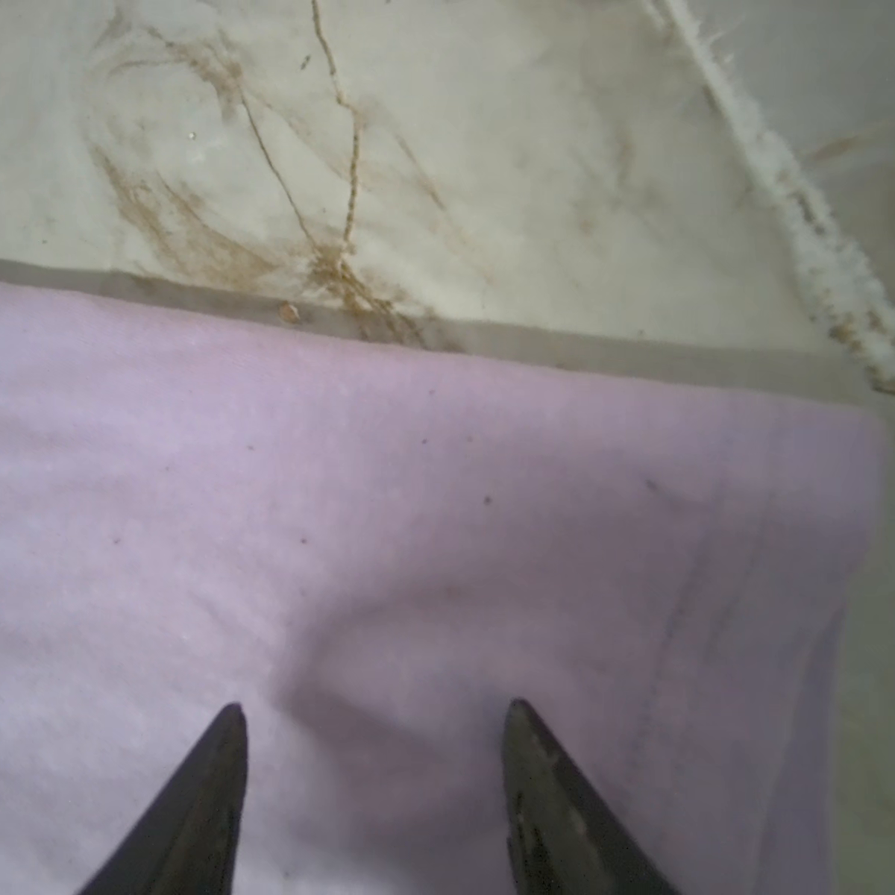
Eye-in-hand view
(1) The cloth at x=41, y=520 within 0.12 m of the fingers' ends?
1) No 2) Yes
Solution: 2
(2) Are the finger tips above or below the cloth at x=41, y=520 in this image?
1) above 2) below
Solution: 2
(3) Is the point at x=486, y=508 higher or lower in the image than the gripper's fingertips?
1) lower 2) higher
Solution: 2
